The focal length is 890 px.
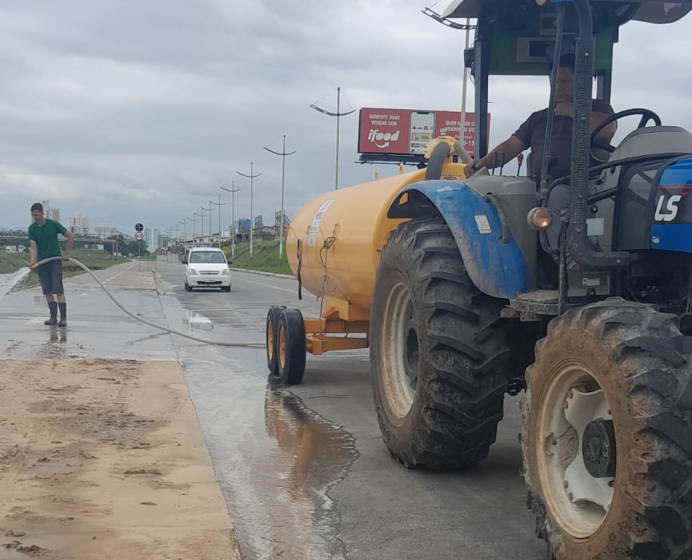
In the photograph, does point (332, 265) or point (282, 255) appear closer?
point (332, 265)

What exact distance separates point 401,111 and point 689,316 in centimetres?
6572

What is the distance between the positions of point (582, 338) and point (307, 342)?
569cm

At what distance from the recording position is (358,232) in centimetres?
844

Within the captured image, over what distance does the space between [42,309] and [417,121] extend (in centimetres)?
5355

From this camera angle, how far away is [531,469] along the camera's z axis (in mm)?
4435

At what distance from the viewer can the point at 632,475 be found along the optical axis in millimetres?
3598

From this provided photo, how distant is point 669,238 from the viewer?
168 inches

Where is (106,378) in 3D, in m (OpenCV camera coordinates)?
(-2.47, 1.02, 9.15)

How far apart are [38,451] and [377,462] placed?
2.33m

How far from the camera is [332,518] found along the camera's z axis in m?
4.98

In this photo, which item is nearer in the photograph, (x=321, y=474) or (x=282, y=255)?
(x=321, y=474)

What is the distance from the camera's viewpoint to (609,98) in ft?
21.2

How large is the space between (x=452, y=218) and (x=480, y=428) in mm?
1300

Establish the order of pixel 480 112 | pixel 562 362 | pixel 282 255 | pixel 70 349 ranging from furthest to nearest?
pixel 282 255 → pixel 70 349 → pixel 480 112 → pixel 562 362

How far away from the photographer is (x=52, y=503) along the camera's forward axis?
4910 mm

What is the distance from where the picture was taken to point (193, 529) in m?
4.59

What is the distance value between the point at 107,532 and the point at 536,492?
2.13 meters

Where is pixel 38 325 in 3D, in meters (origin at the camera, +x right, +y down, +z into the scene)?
(-5.06, 0.76, 14.54)

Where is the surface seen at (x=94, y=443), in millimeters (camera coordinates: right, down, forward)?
(-1798, 1170, 6343)

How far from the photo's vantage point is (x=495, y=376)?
5346 mm

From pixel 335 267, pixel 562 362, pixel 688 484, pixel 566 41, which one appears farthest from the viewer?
pixel 335 267
